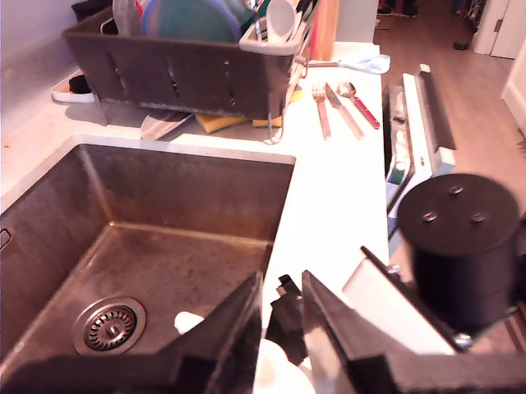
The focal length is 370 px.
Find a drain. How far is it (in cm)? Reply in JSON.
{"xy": [110, 326], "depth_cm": 60.2}
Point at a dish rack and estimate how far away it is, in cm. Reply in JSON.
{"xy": [242, 80], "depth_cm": 53.8}
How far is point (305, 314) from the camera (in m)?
0.118
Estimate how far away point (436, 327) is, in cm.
16.8
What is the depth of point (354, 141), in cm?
61.8
